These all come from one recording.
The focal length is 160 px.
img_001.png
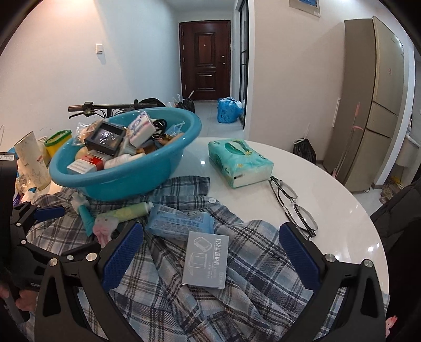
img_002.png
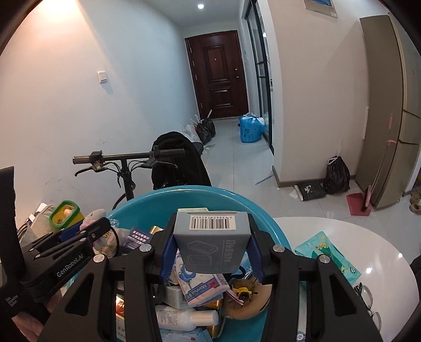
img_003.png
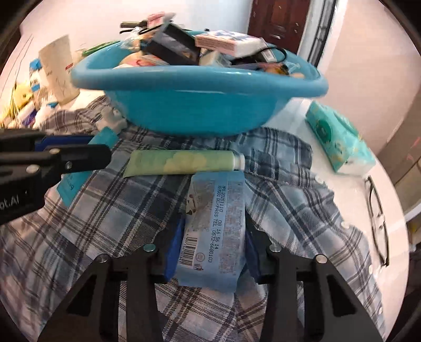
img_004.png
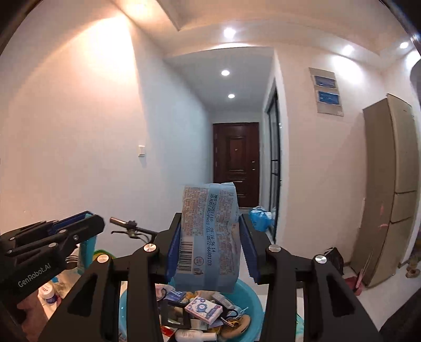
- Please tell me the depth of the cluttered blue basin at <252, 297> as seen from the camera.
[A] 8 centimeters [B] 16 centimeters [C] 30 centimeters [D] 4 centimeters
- [C]
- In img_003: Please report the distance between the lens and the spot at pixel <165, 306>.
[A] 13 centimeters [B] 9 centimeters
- [B]
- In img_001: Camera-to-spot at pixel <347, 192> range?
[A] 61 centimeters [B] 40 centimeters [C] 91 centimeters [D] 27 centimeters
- [D]
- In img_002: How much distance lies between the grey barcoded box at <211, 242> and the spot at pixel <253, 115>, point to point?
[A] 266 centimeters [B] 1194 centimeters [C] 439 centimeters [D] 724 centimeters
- [A]
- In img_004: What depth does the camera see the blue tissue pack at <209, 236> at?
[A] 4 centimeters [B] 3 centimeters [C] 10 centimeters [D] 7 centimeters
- [C]
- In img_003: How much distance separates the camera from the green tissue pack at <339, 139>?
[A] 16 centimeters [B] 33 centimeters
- [A]
